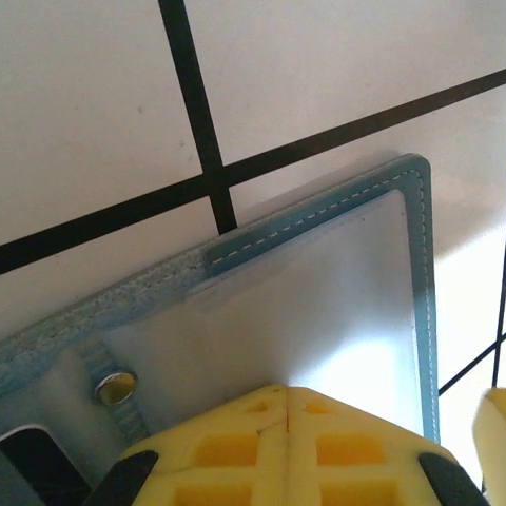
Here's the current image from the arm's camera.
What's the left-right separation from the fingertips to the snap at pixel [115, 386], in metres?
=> 0.029m left
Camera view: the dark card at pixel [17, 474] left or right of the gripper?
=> left
